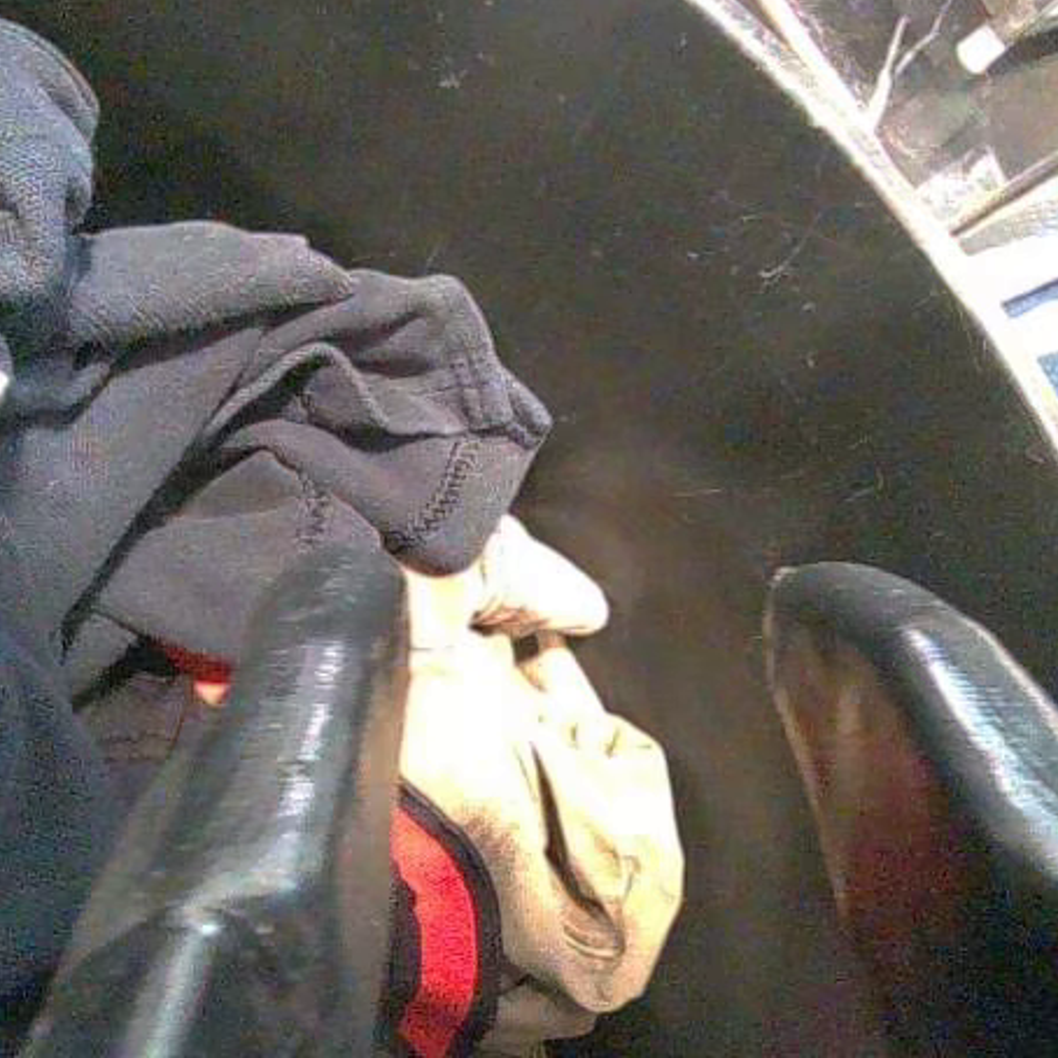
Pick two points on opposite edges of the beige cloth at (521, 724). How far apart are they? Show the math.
Real size ≈ 12.2 cm
Opposite edges: (477, 565), (602, 1009)
Apparent size = √((602 - 477)² + (1009 - 565)²) = 461 px
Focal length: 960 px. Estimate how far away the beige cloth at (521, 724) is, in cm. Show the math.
Distance from the camera = focal length × real size / apparent size = 960 × 12.2 / 461 = 25.4 cm
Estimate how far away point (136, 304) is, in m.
0.187
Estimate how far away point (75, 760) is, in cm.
15.3
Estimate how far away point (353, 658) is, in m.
0.074
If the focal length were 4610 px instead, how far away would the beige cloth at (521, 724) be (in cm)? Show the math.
Distance from the camera = focal length × real size / apparent size = 4610 × 12.2 / 461 = 122.0 cm
